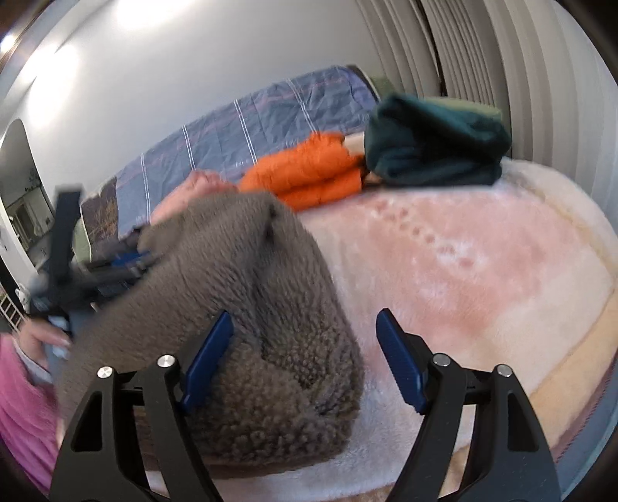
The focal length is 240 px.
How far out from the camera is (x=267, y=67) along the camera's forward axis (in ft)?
3.399

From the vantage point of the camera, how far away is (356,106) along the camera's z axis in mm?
998

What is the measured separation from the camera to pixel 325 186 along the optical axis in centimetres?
36.7

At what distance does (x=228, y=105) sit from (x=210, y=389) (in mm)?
1295

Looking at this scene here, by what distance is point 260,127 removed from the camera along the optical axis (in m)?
1.027

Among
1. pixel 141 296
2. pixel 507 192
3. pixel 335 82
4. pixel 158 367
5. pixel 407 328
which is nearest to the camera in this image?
pixel 158 367

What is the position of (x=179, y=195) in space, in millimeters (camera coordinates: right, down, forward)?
(-261, -115, 438)

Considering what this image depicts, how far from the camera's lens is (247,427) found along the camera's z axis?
69 millimetres

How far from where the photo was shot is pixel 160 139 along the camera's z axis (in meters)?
1.097

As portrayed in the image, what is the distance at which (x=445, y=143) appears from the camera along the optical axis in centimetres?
26.7

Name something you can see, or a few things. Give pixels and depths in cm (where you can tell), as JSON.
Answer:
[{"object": "bed", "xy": [483, 251], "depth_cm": 17.8}, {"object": "grey fleece", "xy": [247, 309]}]

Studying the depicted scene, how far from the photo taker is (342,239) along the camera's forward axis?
0.283 m

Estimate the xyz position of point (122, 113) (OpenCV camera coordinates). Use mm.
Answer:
(-1135, -853, 963)

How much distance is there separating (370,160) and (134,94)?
1.516 metres

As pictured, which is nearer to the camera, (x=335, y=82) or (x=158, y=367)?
(x=158, y=367)

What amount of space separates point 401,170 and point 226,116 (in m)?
1.060

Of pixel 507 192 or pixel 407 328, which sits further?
pixel 507 192

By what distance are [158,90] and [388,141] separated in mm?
1419
